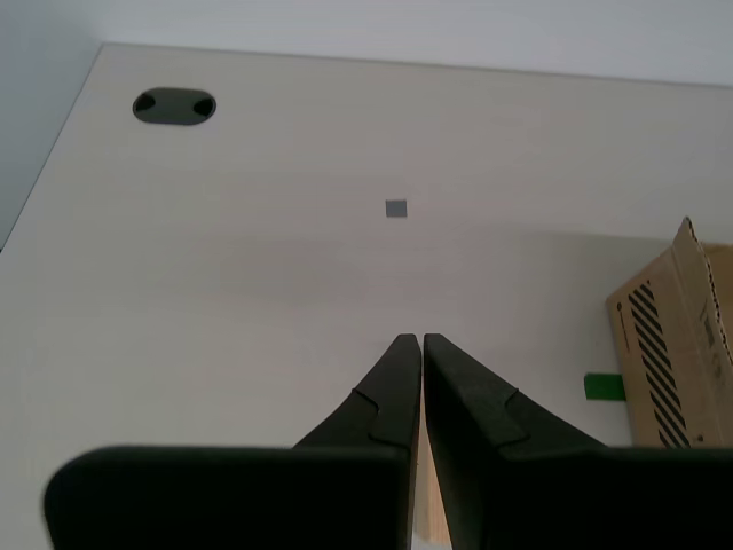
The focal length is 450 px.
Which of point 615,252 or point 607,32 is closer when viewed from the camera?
point 615,252

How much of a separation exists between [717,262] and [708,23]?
34.3cm

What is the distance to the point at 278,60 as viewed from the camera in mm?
578

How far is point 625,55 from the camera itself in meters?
0.568

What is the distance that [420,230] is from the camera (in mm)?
472

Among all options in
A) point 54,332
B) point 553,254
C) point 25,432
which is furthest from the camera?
point 553,254

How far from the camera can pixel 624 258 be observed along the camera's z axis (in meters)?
0.468

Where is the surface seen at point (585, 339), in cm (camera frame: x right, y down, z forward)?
(20.1, 5.8, 42.7)

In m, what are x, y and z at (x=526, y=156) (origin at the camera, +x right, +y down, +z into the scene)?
(0.176, -0.142, 0.523)

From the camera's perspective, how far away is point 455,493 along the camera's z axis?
7.6 cm

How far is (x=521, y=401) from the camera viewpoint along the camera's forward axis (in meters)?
0.070

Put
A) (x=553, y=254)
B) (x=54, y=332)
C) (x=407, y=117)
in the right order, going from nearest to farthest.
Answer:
(x=54, y=332) → (x=553, y=254) → (x=407, y=117)

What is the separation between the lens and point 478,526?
6.5cm

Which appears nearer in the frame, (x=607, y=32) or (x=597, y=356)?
(x=597, y=356)

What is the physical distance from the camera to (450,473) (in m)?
0.079

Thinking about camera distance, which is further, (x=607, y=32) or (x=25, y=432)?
(x=607, y=32)

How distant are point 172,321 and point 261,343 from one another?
0.286ft

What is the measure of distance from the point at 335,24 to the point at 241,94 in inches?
5.61

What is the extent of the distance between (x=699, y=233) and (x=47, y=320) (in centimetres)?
66.4

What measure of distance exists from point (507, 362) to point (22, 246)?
0.484 meters

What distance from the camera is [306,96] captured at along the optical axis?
0.552 m

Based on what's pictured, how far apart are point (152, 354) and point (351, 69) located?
0.416 metres

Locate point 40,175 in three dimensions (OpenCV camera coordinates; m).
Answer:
(-0.358, -0.110, 0.477)
